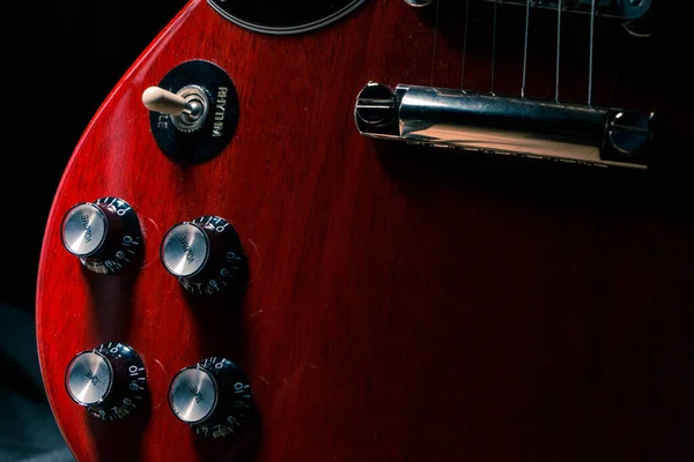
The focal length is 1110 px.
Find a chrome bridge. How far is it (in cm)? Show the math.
Pixel: (504, 126)
Opposite edges: (354, 110), (650, 140)
Apparent size = sqrt((650 - 354)^2 + (140 - 110)^2) = 298 px
True size ≈ 9.2 cm
Depth = focal length * true size / apparent size = 1110 * 9.2 / 298 = 34.3 cm
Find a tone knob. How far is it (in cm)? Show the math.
Pixel: (213, 397)
Opposite edges: (172, 380), (255, 418)
Apparent size = sqrt((255 - 172)^2 + (418 - 380)^2) = 91 px
True size ≈ 3.0 cm
Depth = focal length * true size / apparent size = 1110 * 3.0 / 91 = 36.6 cm
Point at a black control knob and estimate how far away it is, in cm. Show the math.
Pixel: (205, 255)
Opposite edges: (164, 235), (246, 277)
Apparent size = sqrt((246 - 164)^2 + (277 - 235)^2) = 92 px
True size ≈ 3.1 cm
Depth = focal length * true size / apparent size = 1110 * 3.1 / 92 = 37.4 cm
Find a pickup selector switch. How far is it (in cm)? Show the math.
Pixel: (192, 111)
Opposite edges: (185, 164), (200, 60)
Apparent size = sqrt((200 - 185)^2 + (164 - 60)^2) = 105 px
True size ≈ 3.6 cm
Depth = focal length * true size / apparent size = 1110 * 3.6 / 105 = 38.1 cm
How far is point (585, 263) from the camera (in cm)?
34.9
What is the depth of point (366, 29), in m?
0.366
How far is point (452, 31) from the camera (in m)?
0.359
